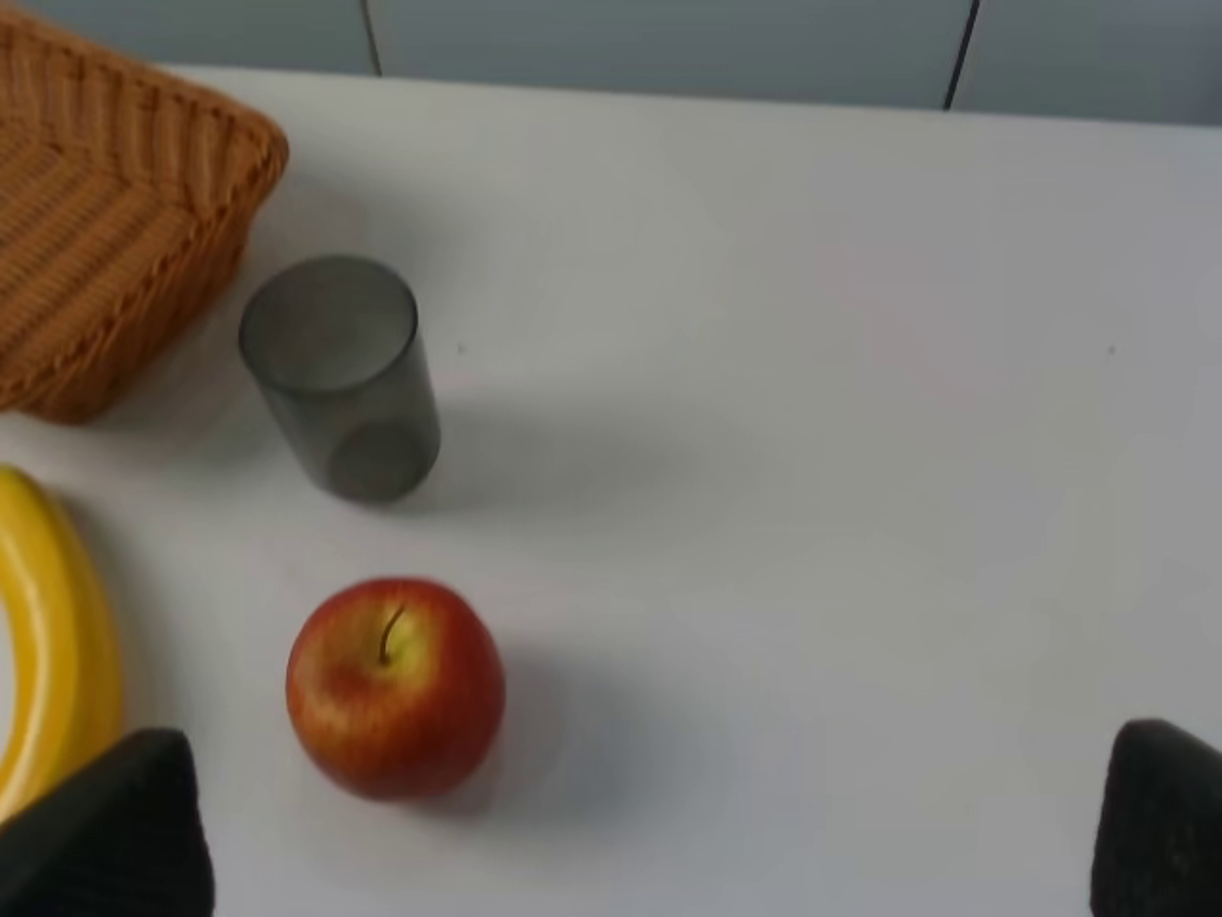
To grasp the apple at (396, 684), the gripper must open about 0.078 m.
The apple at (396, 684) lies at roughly 0.408 m from the camera.
